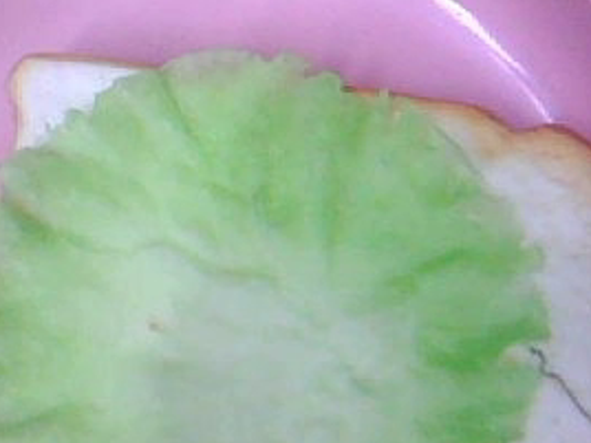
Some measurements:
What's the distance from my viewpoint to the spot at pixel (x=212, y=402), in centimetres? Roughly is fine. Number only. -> 21
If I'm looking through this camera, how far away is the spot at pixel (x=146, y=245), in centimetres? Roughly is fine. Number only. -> 22
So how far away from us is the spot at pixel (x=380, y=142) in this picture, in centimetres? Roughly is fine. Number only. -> 22
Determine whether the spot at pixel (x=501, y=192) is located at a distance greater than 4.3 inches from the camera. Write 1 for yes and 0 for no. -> 1
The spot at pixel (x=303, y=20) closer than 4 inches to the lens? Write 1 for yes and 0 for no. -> 0
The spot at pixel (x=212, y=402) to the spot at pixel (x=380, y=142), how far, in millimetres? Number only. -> 60
